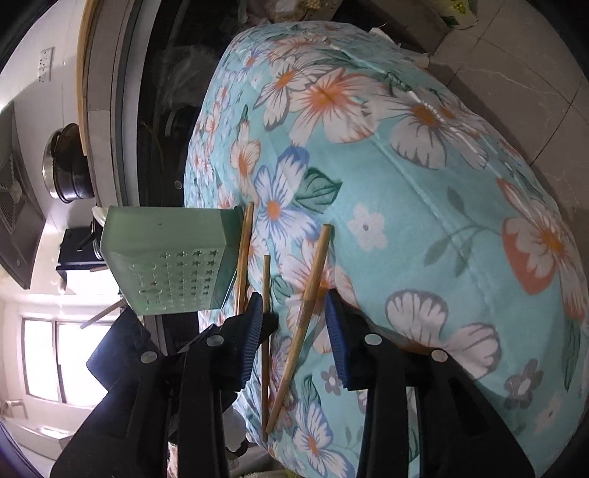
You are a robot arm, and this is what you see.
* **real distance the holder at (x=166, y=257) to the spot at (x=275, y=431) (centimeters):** 20.6
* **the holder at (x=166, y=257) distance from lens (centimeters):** 18.9
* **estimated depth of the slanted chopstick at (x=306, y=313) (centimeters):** 12.2
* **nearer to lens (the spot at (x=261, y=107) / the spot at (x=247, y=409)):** spot at (x=261, y=107)
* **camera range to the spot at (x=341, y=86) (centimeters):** 9.9
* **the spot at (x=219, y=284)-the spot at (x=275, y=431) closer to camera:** spot at (x=275, y=431)
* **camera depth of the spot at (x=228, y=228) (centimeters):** 21.7
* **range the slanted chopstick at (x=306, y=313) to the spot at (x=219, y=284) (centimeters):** 16.8
